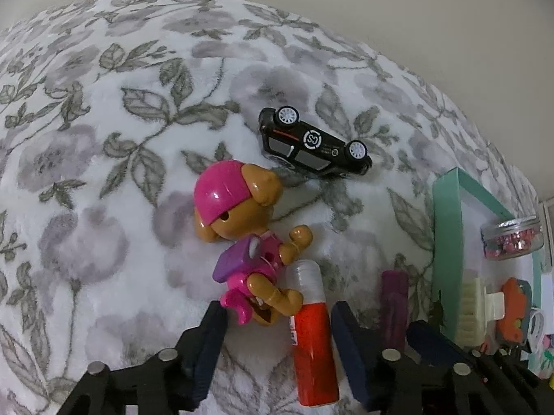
For the red glue stick at (315, 370), the width is 19 millimetres.
The estimated width of the white ribbed cap at (301, 275) is 19 millimetres.
The distance from the camera to the red glue stick at (315, 370) is 106 millimetres.
Out of the black toy car at (290, 140) and the pink-helmeted toy dog at (235, 196), closest to the camera is the pink-helmeted toy dog.
